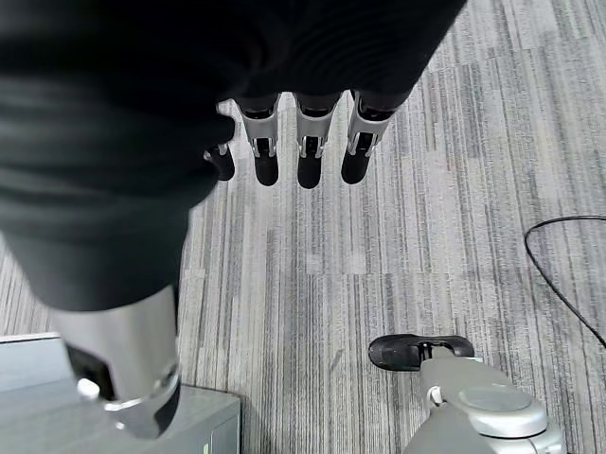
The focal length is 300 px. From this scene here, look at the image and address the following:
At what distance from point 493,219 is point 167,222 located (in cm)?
67.5

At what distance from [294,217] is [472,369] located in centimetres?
48.2

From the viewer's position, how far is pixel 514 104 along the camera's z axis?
0.606 meters

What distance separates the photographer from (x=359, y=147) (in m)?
0.153

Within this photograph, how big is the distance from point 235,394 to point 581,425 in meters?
0.664

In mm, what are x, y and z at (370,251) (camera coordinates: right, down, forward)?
(182, 22, 658)

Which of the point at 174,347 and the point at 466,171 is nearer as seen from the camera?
the point at 174,347

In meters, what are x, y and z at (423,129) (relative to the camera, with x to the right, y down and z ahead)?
(0.301, -0.250, 0.666)

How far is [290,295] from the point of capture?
2.337 ft

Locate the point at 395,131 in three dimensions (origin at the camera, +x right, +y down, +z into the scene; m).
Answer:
(0.247, -0.252, 0.689)

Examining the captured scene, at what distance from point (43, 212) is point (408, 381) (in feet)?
2.190

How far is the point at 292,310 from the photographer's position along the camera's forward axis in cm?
70.3

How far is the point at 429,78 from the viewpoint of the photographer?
0.683 metres

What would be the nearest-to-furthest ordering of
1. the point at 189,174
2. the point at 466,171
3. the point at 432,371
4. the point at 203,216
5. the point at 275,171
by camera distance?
1. the point at 189,174
2. the point at 275,171
3. the point at 432,371
4. the point at 466,171
5. the point at 203,216

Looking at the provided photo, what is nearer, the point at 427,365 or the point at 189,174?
the point at 189,174

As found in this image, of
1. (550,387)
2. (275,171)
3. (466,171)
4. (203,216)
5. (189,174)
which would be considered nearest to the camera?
(189,174)

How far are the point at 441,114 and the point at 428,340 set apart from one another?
48.1cm

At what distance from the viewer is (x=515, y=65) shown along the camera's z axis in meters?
0.618

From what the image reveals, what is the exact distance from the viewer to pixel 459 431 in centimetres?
25.7

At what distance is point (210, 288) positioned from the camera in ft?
2.664

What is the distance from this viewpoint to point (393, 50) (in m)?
0.076

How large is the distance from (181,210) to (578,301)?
0.702 meters

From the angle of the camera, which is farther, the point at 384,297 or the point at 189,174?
the point at 384,297
